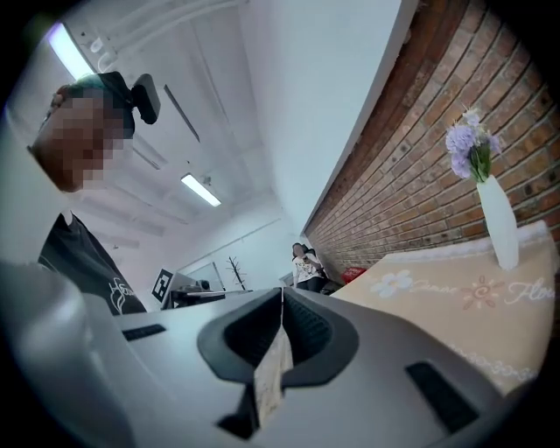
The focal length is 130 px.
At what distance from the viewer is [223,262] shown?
11.312 feet

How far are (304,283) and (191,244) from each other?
140.34 inches

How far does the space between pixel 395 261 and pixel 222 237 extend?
386.7cm

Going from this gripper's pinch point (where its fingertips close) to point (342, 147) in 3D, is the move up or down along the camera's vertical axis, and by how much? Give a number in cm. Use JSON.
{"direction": "up", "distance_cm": 50.6}

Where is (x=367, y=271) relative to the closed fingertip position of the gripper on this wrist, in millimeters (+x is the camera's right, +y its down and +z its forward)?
(516, 234, 564)

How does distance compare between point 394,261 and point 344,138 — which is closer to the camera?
point 394,261

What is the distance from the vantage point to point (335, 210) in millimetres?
1422

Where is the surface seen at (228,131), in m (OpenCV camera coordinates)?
(-0.879, -1.531, 1.870)

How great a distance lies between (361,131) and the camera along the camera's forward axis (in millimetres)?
622

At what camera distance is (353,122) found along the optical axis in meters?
0.517

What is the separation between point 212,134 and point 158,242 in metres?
4.344

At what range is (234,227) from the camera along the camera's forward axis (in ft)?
12.198

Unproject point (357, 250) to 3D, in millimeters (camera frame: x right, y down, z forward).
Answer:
(842, 307, 1331)

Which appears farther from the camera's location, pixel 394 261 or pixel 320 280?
pixel 320 280

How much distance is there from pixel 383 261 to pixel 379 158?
0.606m

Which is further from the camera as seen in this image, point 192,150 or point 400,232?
point 192,150

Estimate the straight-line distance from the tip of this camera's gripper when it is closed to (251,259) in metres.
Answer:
3.520

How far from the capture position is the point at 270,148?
2033 mm

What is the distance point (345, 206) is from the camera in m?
1.203

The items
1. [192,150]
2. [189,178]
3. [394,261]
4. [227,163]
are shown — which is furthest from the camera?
[227,163]

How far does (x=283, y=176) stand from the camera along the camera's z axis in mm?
2158

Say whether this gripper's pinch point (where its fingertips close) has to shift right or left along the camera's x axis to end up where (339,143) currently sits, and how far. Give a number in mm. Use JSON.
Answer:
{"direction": "right", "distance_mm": 360}

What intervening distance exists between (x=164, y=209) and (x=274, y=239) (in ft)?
10.082

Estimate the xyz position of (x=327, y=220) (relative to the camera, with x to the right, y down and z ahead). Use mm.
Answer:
(632, -28, 1747)

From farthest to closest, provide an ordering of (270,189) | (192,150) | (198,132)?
(270,189) > (198,132) > (192,150)

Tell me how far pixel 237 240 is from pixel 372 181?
11.401 ft

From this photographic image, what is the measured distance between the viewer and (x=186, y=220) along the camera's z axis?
3.709 meters
